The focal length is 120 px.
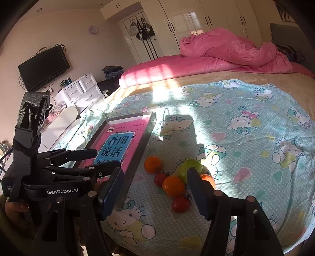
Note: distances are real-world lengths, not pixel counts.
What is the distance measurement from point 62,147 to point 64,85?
1.210m

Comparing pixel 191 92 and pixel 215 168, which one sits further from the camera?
pixel 191 92

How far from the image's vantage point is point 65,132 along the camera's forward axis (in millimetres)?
1076

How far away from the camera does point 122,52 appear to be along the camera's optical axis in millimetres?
2435

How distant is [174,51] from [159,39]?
435mm

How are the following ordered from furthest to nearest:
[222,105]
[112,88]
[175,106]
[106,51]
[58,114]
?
[106,51] → [112,88] → [58,114] → [175,106] → [222,105]

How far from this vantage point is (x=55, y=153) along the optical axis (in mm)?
153

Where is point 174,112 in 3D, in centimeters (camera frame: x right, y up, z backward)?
(6.4, 8.9, -40.8)

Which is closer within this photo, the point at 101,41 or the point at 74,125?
the point at 74,125

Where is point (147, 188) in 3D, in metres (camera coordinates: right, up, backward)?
(-0.018, -0.106, -0.238)

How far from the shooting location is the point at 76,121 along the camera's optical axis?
120.5 centimetres

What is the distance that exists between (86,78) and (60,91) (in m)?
0.419

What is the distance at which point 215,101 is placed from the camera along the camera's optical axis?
0.373m

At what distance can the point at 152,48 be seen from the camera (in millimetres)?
2619

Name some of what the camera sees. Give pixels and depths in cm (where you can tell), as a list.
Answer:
- tomato (180, 204): 17.4 cm
- wall television (44, 68)
- apple (187, 167)

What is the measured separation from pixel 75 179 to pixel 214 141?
274 mm

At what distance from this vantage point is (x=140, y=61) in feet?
9.797

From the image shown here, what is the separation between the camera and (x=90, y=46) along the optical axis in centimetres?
155.1
